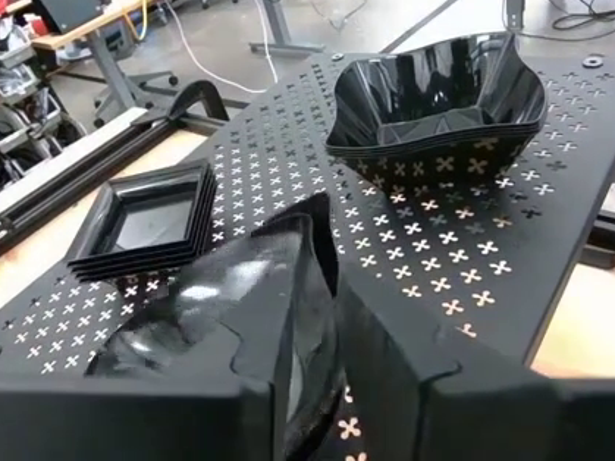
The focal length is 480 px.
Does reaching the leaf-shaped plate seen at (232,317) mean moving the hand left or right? left
